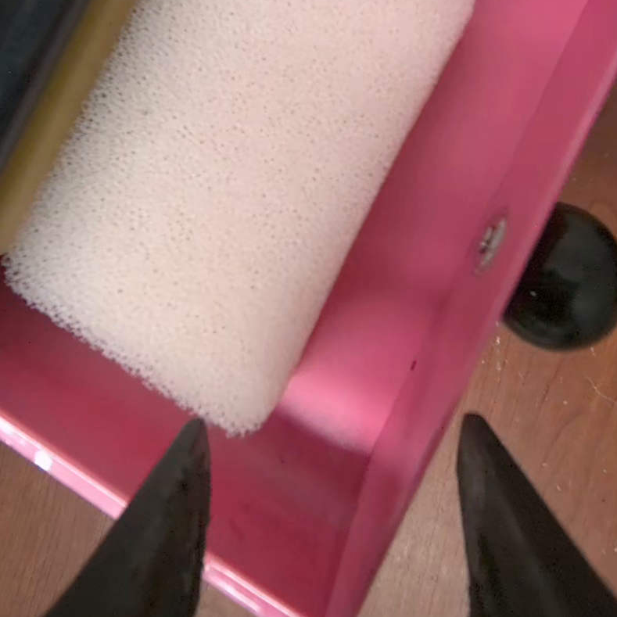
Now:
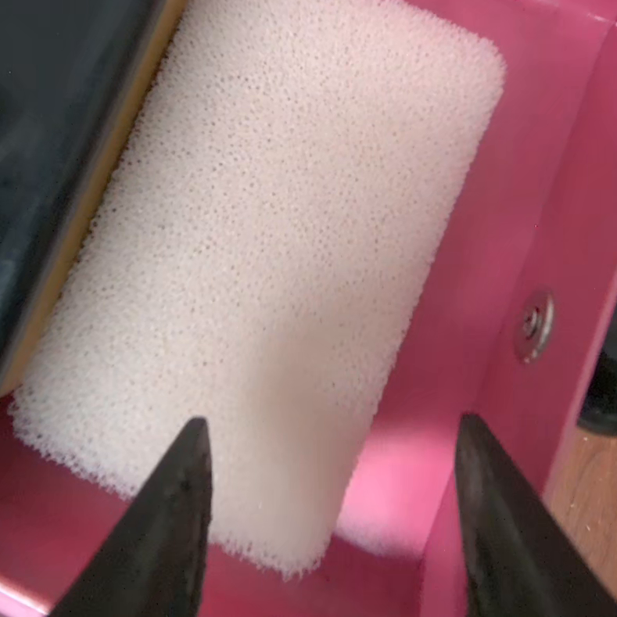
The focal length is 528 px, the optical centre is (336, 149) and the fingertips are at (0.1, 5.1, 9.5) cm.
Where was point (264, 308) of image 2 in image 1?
[230, 194]
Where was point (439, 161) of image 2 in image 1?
[403, 72]
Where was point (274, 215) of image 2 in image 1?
[246, 111]
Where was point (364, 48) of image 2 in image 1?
out of view
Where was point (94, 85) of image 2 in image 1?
out of view
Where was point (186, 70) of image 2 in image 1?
out of view
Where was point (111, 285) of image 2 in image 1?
[96, 162]
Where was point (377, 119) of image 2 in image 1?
[348, 28]
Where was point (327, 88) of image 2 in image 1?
out of view
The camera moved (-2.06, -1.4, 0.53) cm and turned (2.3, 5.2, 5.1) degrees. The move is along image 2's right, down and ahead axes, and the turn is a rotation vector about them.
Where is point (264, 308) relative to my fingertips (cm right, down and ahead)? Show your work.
Match in image 1: (230, 194)
Lens distortion: small
With the camera's turn undone = (230, 194) rotated by (-2.3, -5.2, -5.1) degrees = (184, 228)
Disparity in x = 184 - 264 = -80 px
Pixels from centre = 184 - 336 = -152 px
Depth = (focal length * move right - pixels from centre * move ahead) / disparity = (528 * (-2.06) - (-152) * 0.53) / (-80) = (-1087.68 - (-80.56)) / (-80) = -1007.12 / (-80) = 12.6 cm
Right of the camera ~ -1.7 cm
Down from the camera ~ 3.5 cm
From the fingertips = (right, down, depth) - fingertips = (-1.7, 3.5, 12.6) - (0.1, 5.1, 9.5) = (-1.8, -1.6, 3.1) cm
Would closing now pinch that exact spot? no
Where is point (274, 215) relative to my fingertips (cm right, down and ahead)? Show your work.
Match in image 1: (246, 111)
Lens distortion: small
With the camera's turn undone = (246, 111) rotated by (-2.3, -5.2, -5.1) degrees = (194, 142)
Disparity in x = 194 - 274 = -80 px
Pixels from centre = 194 - 336 = -142 px
Depth = (focal length * move right - pixels from centre * move ahead) / disparity = (528 * (-2.06) - (-142) * 0.53) / (-80) = (-1087.68 - (-75.26)) / (-80) = -1012.42 / (-80) = 12.7 cm
Right of the camera = (x - centre x) * depth / focal length = (274 - 336) * 12.7 / 528 = -1.5 cm
Down from the camera = (y - centre y) * depth / focal length = (215 - 149) * 12.7 / 528 = 1.6 cm
From the fingertips = (right, down, depth) - fingertips = (-1.5, 1.6, 12.7) - (0.1, 5.1, 9.5) = (-1.6, -3.5, 3.2) cm
Would closing now pinch that exact spot? no
